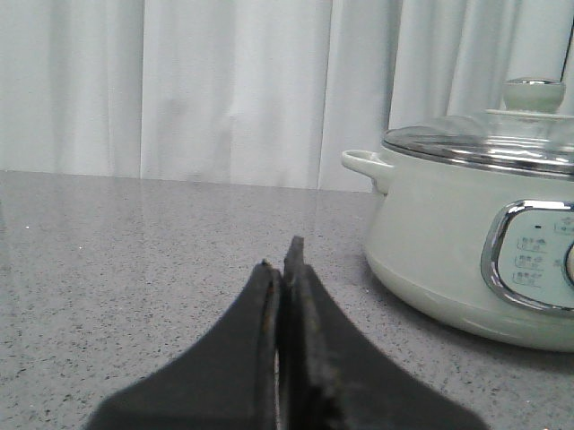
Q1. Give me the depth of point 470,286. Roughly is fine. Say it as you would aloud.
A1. thirty-one centimetres

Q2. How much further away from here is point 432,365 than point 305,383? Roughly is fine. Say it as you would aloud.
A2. twenty-three centimetres

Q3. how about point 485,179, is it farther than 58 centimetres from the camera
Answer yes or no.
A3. no

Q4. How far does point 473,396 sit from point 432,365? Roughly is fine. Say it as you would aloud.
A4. three centimetres

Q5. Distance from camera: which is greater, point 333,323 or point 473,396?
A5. point 473,396

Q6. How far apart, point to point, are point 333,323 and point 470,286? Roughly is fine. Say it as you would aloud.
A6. twenty-five centimetres

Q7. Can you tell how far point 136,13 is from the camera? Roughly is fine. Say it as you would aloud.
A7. seventy-one centimetres

